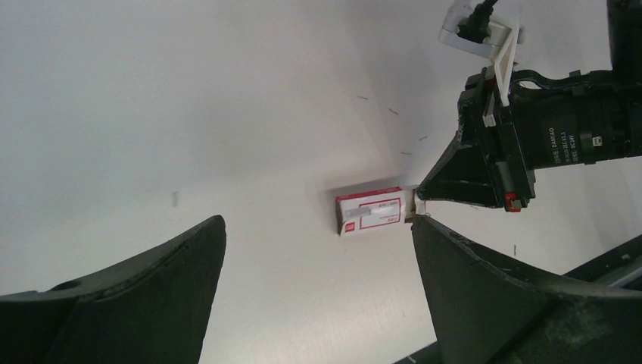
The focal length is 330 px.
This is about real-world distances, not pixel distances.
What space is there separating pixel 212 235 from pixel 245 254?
0.166 metres

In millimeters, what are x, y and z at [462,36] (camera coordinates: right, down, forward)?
(89, -95, 207)

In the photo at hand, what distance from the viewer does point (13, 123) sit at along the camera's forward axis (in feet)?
0.813

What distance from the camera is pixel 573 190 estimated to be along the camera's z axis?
17.06 inches

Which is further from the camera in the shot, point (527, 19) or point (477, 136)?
point (527, 19)

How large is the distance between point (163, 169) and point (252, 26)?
163 mm

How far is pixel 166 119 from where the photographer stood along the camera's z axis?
0.283 meters

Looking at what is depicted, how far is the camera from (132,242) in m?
0.263

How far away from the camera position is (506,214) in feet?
1.281

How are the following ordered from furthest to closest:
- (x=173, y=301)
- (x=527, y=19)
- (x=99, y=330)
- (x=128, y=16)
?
(x=527, y=19) > (x=128, y=16) > (x=173, y=301) > (x=99, y=330)

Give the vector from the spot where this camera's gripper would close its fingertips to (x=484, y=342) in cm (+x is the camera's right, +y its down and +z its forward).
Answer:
(4.4, 2.4, -6.4)

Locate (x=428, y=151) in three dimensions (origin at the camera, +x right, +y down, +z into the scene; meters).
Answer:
(0.117, -0.038, 0.366)

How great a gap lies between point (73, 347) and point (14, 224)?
0.846 ft

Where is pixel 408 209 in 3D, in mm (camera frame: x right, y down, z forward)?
(89, 26, 345)

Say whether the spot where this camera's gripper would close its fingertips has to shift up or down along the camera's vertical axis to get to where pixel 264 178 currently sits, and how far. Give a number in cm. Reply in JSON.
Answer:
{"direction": "up", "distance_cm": 2.3}

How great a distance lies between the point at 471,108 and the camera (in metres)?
0.228

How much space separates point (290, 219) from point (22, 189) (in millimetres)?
208

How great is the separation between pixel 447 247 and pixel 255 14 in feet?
1.005

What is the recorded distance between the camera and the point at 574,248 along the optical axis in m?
0.420

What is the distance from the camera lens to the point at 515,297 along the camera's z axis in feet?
0.234

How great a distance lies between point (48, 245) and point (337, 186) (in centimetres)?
24.1

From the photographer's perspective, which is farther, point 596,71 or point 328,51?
point 328,51

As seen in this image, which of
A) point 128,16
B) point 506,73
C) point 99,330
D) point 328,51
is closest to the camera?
point 99,330

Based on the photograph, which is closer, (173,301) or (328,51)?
(173,301)

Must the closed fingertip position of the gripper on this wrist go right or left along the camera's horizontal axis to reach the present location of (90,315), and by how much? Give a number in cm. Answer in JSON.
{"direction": "left", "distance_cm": 4.3}

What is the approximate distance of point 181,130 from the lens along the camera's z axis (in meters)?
0.286

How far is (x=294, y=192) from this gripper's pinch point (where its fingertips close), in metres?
0.164
